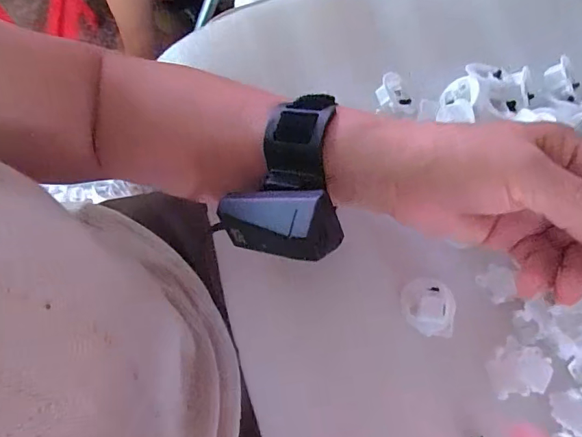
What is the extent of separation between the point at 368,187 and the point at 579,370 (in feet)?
0.554

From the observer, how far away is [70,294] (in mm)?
197

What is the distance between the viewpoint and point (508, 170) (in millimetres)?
195

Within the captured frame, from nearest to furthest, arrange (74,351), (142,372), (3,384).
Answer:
(3,384)
(74,351)
(142,372)

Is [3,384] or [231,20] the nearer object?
[3,384]

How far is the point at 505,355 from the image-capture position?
26.3 centimetres

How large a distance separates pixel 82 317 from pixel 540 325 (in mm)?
256

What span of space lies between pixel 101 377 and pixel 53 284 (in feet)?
0.158

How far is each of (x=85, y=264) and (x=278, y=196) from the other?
10.3 centimetres

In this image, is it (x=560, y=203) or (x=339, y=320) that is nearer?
(x=560, y=203)

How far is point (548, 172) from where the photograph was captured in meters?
0.189

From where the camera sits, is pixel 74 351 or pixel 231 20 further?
pixel 231 20

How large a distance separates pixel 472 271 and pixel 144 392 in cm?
21.2

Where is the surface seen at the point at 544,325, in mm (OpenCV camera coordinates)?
(154, 65, 265)

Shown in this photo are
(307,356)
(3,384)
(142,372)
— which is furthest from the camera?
(307,356)

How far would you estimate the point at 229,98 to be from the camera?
0.271 meters

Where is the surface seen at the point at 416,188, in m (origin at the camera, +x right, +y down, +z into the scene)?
(0.063, -0.015, 0.221)

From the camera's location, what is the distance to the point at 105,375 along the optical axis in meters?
0.203

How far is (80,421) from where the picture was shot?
189mm

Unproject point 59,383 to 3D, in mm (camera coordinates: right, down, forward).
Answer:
(-97, 69, 183)

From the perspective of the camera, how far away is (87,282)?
21.1 cm

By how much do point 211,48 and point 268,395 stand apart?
10.66 inches

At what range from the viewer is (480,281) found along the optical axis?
0.920 feet
